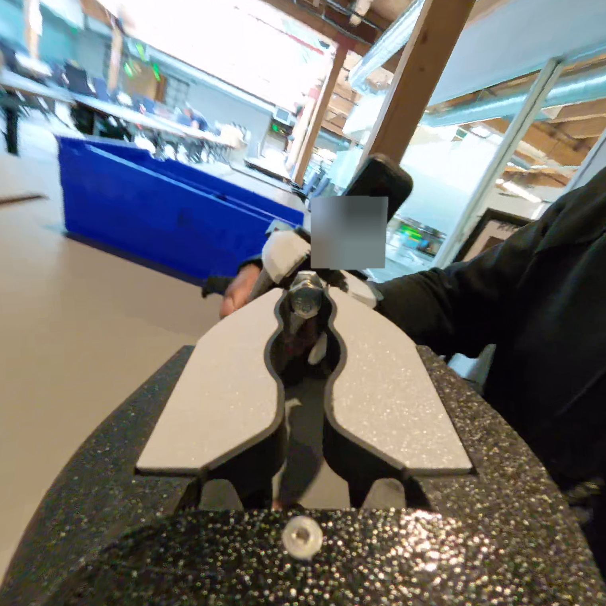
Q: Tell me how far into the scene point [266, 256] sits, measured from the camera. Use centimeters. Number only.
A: 17.2
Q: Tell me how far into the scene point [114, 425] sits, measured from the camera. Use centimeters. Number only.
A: 7.0
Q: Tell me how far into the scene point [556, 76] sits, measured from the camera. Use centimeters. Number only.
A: 261.5
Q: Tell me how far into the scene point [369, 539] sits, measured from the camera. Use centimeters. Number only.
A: 4.8
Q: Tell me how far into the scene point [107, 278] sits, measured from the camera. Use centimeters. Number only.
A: 33.0
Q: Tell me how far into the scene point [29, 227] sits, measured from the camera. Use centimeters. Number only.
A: 36.5
